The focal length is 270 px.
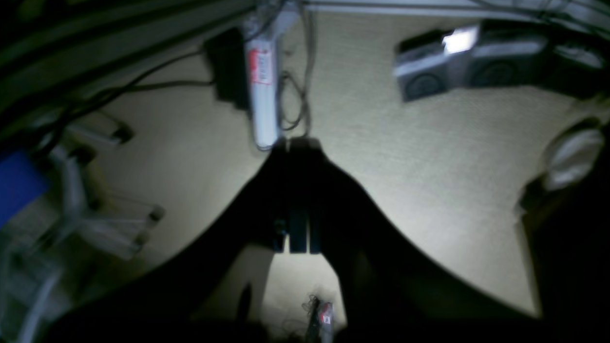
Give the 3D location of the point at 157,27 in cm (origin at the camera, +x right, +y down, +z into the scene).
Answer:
(-16.3, -16.0, 29.3)

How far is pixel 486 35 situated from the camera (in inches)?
18.65

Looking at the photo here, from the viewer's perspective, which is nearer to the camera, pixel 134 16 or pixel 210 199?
pixel 134 16

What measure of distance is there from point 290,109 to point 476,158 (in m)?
0.491

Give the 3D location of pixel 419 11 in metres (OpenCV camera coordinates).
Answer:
(0.203, -0.284, 0.474)

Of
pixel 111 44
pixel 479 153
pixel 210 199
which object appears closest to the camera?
pixel 111 44

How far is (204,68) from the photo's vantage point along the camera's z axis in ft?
2.460

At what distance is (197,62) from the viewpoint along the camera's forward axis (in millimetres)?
744

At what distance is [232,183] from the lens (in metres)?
1.033

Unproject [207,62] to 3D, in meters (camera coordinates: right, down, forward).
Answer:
(-0.254, -0.284, 0.692)

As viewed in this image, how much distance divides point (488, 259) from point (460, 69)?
0.649 metres

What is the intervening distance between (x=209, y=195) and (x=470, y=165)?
935mm

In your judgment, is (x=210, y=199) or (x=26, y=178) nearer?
(x=26, y=178)

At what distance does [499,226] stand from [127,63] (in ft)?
3.053

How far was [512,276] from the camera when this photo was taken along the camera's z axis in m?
0.866

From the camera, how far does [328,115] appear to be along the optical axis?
713mm

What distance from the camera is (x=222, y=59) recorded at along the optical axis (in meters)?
0.668

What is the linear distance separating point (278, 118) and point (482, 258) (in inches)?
30.76

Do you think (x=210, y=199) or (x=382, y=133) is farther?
(x=210, y=199)

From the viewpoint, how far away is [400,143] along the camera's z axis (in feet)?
2.298

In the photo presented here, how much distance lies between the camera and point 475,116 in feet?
1.985

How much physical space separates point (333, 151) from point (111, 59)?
0.594 metres

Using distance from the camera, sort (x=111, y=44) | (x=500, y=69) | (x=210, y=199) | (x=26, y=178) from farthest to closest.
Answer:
(x=210, y=199) → (x=500, y=69) → (x=111, y=44) → (x=26, y=178)
